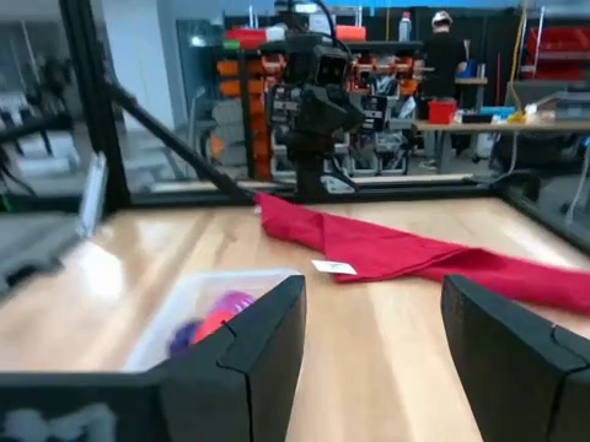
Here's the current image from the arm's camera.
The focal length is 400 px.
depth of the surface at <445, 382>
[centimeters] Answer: around 28.1 cm
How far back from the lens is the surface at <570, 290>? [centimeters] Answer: around 36.9 cm
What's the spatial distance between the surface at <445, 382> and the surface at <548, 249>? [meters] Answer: around 0.279 m
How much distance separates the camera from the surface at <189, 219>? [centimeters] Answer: around 58.3 cm
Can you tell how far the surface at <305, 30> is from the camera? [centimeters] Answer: around 56.9 cm
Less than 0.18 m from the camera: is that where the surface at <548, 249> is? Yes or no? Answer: no
